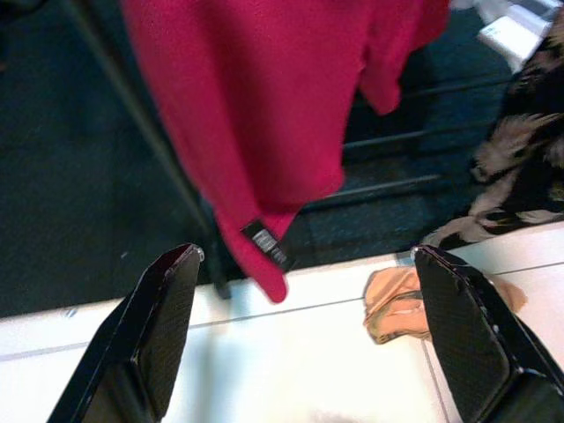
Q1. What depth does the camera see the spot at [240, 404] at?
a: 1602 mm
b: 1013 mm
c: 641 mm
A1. c

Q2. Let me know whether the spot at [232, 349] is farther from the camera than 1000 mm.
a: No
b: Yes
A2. a

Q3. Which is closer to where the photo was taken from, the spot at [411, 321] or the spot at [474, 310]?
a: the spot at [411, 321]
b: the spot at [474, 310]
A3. b

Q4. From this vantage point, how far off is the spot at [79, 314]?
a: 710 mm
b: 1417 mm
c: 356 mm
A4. a

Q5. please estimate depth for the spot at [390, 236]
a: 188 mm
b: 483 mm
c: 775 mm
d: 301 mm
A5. c

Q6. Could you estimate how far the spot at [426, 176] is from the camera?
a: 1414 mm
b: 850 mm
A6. b

